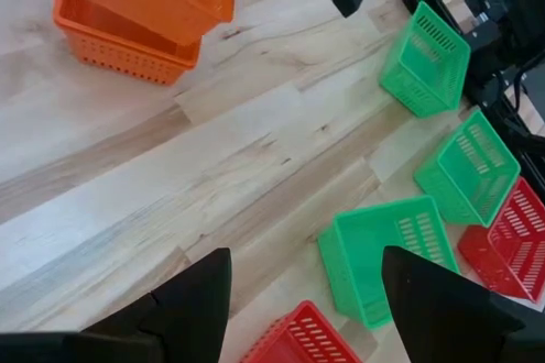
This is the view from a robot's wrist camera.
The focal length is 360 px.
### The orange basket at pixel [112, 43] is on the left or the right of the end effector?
left

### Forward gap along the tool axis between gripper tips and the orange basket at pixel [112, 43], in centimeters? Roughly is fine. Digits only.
23

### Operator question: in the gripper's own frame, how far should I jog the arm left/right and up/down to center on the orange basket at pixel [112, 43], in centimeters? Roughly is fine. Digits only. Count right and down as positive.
[-15, -8]

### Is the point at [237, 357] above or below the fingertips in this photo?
below

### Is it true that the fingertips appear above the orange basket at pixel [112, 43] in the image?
no

